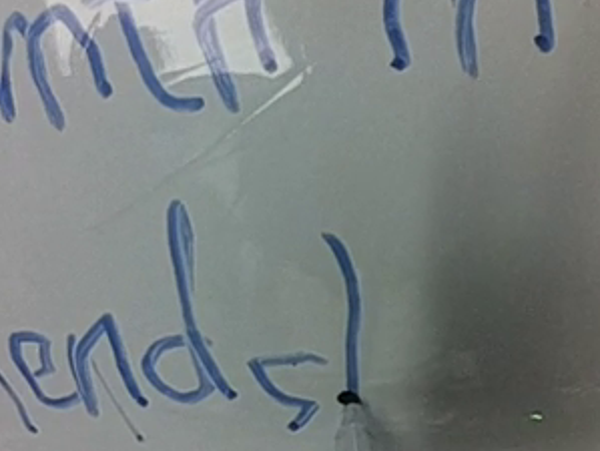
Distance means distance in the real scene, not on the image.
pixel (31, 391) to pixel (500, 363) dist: 10.6 centimeters.
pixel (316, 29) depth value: 11.5 centimeters.
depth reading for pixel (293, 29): 11.5 centimeters.
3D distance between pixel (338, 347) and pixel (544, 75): 6.7 centimeters.
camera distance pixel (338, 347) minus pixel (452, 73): 2.3 centimeters.
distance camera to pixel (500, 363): 13.7 centimeters.
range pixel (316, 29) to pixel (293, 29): 0.4 centimeters.
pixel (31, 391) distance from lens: 15.1 centimeters.
